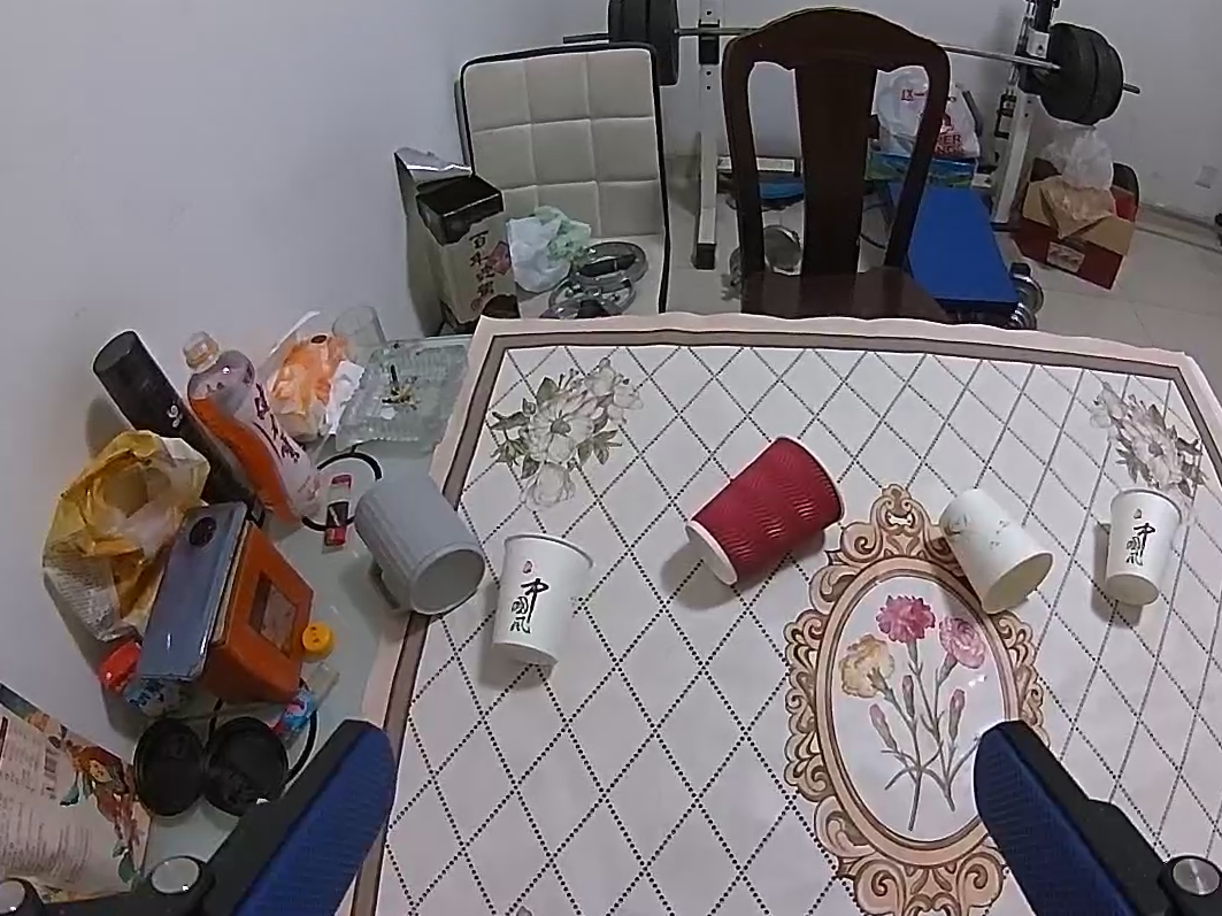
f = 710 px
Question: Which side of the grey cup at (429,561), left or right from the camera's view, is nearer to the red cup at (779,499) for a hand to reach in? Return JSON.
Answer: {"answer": "right"}

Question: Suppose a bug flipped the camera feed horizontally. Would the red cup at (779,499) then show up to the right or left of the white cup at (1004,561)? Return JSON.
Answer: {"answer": "right"}

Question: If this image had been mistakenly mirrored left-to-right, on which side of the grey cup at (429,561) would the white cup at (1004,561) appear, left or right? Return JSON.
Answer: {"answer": "left"}

